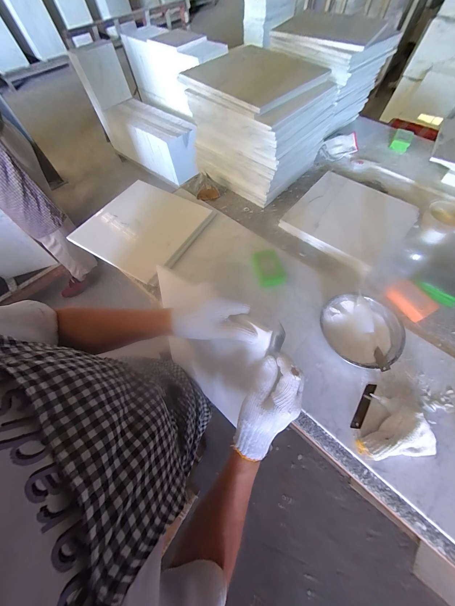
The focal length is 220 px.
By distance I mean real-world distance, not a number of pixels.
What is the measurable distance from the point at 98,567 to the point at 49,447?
9.0 cm

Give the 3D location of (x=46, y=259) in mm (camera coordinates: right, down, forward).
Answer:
(-1094, -264, 1305)

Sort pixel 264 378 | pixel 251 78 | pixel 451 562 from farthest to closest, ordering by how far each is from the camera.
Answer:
pixel 251 78 → pixel 451 562 → pixel 264 378

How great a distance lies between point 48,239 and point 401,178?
1630 millimetres

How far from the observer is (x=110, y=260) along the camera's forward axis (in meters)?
0.573

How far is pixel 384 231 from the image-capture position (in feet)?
2.025

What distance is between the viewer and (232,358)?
0.381 meters

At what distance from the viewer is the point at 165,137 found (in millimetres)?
1554

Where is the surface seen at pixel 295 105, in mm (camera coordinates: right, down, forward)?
(172, -500, 548)

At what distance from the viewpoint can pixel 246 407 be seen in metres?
0.295

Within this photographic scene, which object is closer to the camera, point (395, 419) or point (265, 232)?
point (395, 419)

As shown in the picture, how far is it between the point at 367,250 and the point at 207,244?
1.469ft

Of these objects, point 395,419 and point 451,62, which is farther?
point 451,62

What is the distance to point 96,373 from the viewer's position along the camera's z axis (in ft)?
0.799

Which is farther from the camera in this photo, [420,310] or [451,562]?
[420,310]

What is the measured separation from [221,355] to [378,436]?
0.320 meters

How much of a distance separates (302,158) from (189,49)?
5.161 feet

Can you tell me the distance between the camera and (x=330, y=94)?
1.951 ft

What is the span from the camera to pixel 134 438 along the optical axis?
0.754 ft

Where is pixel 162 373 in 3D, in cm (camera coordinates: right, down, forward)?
(-17.5, 19.0, 58.2)

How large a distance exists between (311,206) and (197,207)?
350 mm

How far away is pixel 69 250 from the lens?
4.086 feet

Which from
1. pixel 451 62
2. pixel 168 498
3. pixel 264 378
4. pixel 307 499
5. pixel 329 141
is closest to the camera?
pixel 168 498
